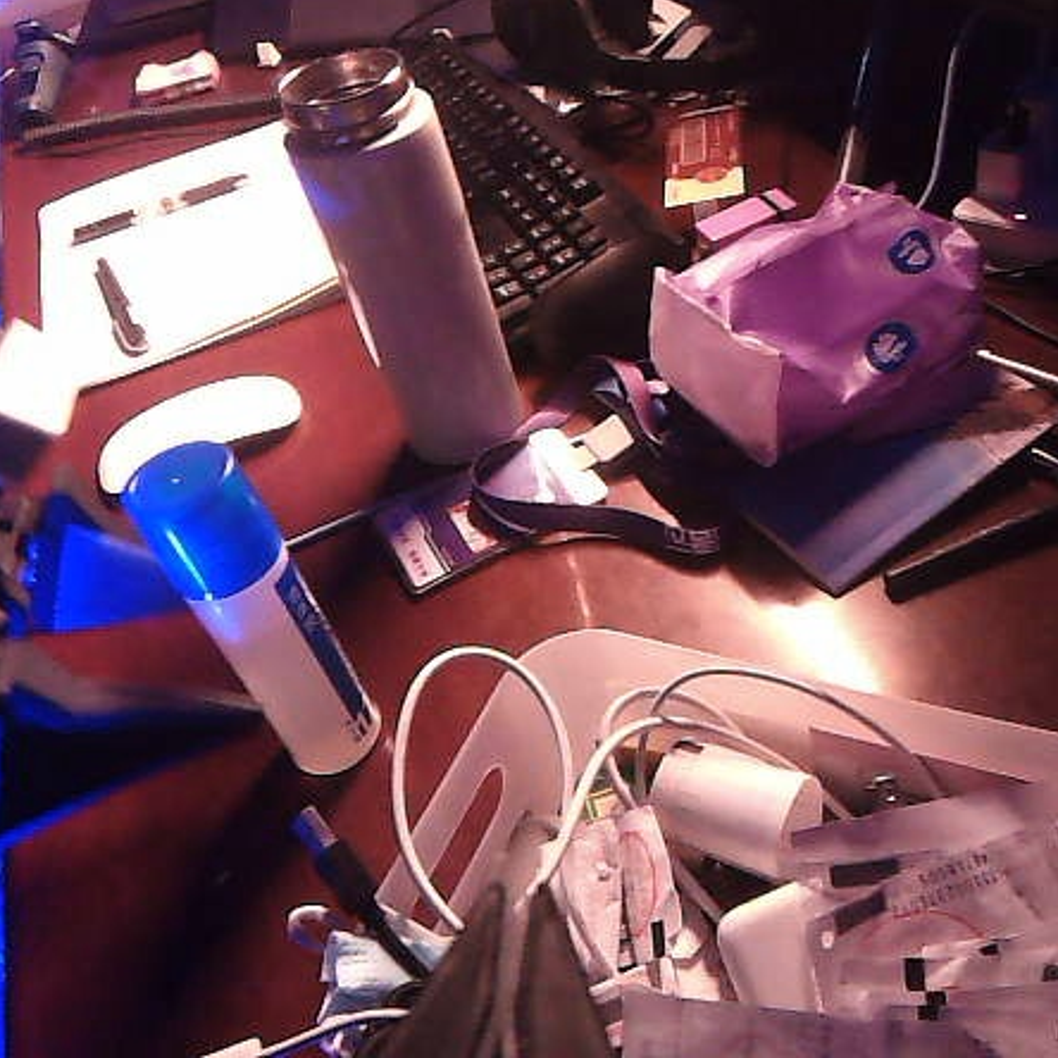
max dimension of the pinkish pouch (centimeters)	15.8
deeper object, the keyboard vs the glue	keyboard
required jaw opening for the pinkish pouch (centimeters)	10.5
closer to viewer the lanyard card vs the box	box
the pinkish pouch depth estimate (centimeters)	48.8
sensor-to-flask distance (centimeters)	47.8
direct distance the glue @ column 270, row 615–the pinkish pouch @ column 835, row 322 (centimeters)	27.2
